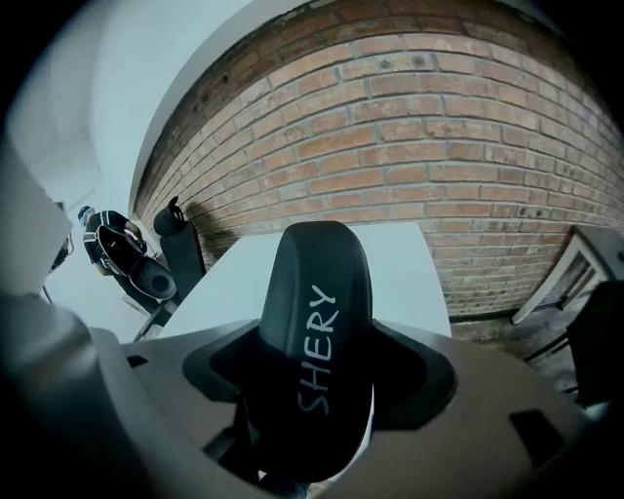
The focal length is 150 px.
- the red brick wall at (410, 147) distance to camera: 30.0 centimeters
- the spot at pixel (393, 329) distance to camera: 8.0 centimeters
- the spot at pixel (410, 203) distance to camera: 39.5 centimeters
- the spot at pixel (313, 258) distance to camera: 9.4 centimeters
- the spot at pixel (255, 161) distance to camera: 46.2 centimeters
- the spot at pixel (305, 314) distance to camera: 8.2 centimeters
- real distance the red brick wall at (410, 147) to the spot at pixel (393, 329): 44.1 centimeters
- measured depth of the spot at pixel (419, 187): 35.7 centimeters
